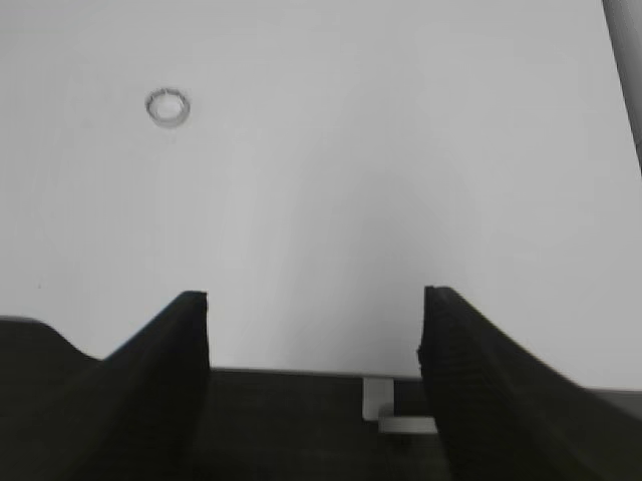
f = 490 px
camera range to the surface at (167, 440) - 0.090 m
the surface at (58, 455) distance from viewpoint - 0.060 m
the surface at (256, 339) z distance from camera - 0.323 m
